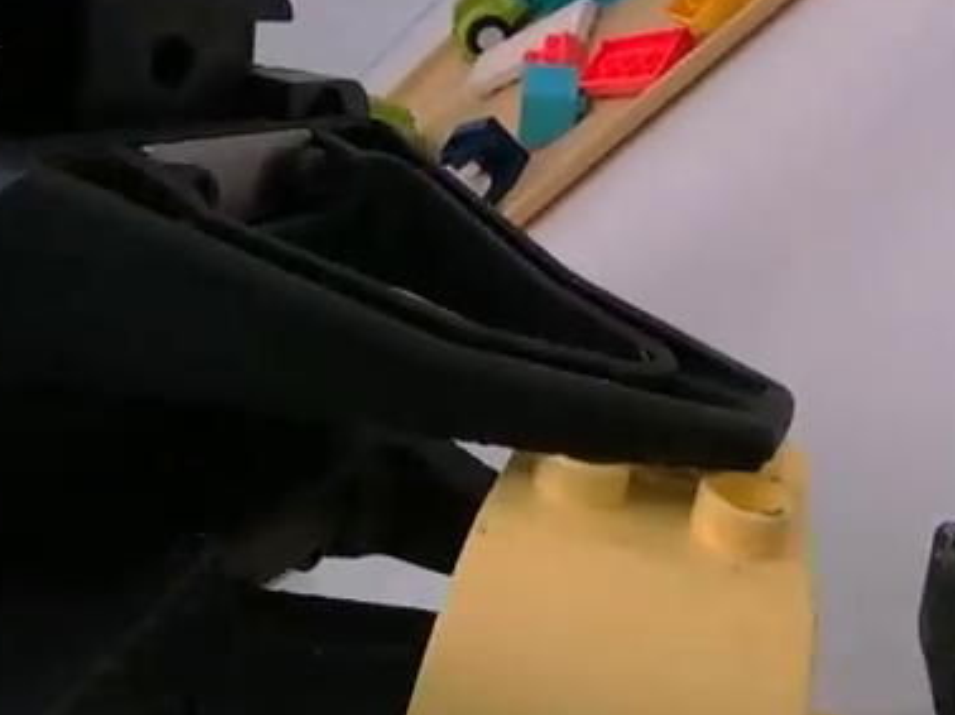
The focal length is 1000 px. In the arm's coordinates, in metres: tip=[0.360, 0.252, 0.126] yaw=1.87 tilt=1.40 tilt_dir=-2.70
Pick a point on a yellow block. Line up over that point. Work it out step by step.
Yellow block: at (620, 650)
Going straight down, the gripper lands at: (578, 584)
Offset right in the picture ~ 0.006 m
Offset up in the picture ~ -0.010 m
Picture right, in the arm's axes = (cos(yaw), sin(yaw)) = (cos(1.87), sin(1.87)) = (-0.295, 0.956)
Picture up, in the arm's axes = (-sin(yaw), cos(yaw)) = (-0.956, -0.295)
Move = offset right * picture right + offset up * picture up = 0.006 * (-0.295, 0.956) + (-0.010) * (-0.956, -0.295) = (0.008, 0.009) m
New position = tip + move = (0.360, 0.252) + (0.008, 0.009) = (0.368, 0.261) m
Distance to move = sqrt(0.008**2 + 0.009**2) = 0.012 m
Lined up before moving (within 0.02 m)? 0.012 < 0.02, so yes
